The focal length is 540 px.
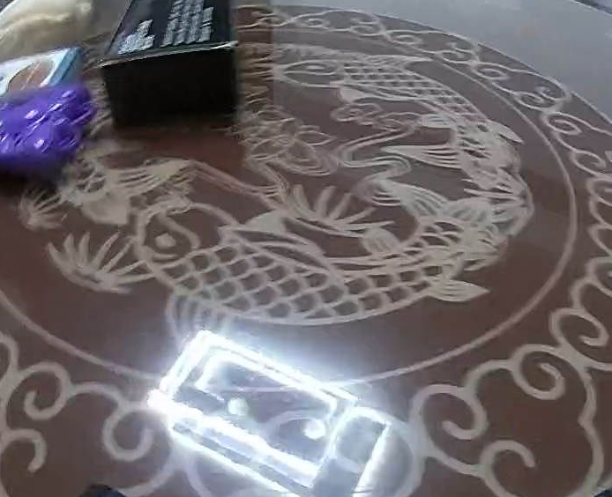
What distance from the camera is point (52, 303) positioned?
6.82 inches

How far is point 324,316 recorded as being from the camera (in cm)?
16.8

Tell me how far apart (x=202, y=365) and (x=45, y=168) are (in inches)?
4.82

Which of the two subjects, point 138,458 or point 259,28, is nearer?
point 138,458

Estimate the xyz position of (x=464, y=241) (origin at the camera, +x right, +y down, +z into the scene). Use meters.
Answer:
(0.057, -0.003, 0.193)

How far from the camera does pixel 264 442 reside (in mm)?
137

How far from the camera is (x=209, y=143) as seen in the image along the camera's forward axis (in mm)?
240

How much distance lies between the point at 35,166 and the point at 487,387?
195 mm

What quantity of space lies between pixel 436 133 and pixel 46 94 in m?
0.189

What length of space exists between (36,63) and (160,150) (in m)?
0.106

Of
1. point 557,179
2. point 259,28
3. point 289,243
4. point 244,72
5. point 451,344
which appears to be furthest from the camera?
point 259,28

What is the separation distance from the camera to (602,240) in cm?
19.6

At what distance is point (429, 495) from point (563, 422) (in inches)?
1.85

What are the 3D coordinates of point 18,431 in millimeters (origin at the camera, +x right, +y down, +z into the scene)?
(-86, 50, 138)

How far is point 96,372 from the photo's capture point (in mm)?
153

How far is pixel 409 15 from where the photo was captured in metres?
0.371

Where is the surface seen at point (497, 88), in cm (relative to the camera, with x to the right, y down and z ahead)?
(10.6, -9.4, 28.7)

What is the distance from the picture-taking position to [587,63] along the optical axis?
33.3cm

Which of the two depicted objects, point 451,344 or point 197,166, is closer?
point 451,344

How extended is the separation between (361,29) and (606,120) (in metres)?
0.167

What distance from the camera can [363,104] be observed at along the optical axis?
266 millimetres

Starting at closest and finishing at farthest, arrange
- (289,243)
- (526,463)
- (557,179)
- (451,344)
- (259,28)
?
1. (526,463)
2. (451,344)
3. (289,243)
4. (557,179)
5. (259,28)

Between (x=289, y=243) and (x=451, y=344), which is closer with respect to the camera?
(x=451, y=344)
